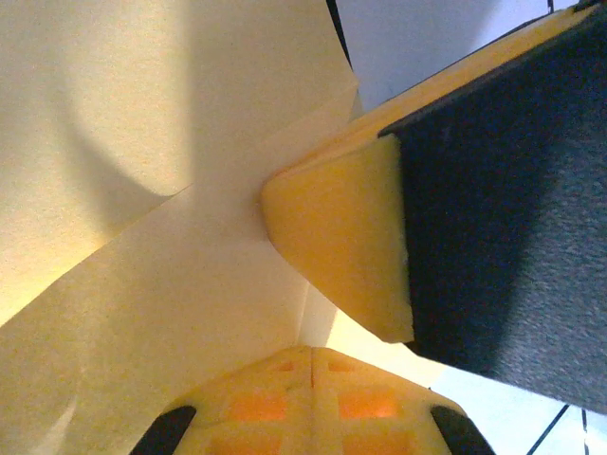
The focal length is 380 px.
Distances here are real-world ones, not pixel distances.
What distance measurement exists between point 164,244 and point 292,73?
0.153 ft

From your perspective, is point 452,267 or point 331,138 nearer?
point 452,267

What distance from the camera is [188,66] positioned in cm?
7.2

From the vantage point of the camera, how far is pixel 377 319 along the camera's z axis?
0.200ft

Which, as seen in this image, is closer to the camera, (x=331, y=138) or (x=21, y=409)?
(x=21, y=409)

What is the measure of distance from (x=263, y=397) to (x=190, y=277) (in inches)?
1.10

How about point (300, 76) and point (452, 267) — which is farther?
point (300, 76)

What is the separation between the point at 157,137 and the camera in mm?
71

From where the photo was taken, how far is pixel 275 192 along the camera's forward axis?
0.07 metres

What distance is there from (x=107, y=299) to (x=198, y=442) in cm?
3.1

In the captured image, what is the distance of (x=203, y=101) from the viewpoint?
75 mm

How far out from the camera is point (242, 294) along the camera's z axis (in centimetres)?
8.4

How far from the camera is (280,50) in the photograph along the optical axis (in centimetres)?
8.2

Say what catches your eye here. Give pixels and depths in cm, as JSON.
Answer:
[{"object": "paper", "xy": [143, 142], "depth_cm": 7.0}]

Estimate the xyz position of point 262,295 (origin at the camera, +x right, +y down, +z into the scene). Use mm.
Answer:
(-9, 15, 87)

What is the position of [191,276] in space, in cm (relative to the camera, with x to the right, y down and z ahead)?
(-2.3, 1.0, 7.8)

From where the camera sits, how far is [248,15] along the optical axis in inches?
3.04
